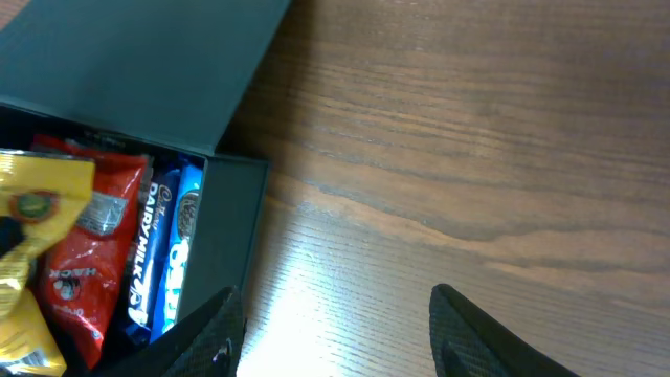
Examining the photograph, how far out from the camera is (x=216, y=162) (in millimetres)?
194

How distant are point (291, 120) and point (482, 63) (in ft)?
0.456

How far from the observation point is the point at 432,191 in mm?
236

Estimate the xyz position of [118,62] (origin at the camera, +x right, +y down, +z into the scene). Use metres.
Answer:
(-0.139, -0.081, 0.220)

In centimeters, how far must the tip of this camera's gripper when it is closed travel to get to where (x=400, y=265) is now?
15.7

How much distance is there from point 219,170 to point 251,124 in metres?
0.076

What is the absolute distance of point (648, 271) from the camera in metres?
0.209

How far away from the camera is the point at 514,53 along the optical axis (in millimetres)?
223

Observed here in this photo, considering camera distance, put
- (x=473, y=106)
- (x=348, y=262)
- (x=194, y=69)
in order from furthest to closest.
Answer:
1. (x=348, y=262)
2. (x=473, y=106)
3. (x=194, y=69)

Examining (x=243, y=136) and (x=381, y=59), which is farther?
(x=243, y=136)

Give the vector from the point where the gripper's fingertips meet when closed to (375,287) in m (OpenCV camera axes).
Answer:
(0.032, 0.038, 0.153)

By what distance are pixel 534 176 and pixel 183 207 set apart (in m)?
0.234

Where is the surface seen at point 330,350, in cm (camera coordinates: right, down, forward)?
(-0.1, 12.4, 25.6)

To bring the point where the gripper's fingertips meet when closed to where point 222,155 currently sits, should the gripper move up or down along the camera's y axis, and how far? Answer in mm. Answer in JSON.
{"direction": "up", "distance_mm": 53}

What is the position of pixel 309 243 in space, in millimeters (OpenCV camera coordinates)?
(-17, 43, 257)

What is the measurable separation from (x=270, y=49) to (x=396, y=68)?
9.7 centimetres

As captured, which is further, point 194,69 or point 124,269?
point 124,269

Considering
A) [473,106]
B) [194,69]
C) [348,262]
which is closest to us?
[194,69]

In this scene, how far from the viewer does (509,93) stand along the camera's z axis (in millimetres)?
224

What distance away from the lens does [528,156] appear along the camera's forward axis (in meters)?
0.223

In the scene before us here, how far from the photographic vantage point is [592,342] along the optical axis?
21.7 cm

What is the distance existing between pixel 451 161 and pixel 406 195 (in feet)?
0.125

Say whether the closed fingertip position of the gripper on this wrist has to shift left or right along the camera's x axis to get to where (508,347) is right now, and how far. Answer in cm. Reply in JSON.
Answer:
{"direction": "right", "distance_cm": 3.2}

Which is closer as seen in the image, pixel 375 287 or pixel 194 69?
pixel 194 69

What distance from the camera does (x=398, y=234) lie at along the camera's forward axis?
243 mm

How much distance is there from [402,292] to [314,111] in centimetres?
14.7

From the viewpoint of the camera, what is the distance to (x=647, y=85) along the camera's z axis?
20.7 cm
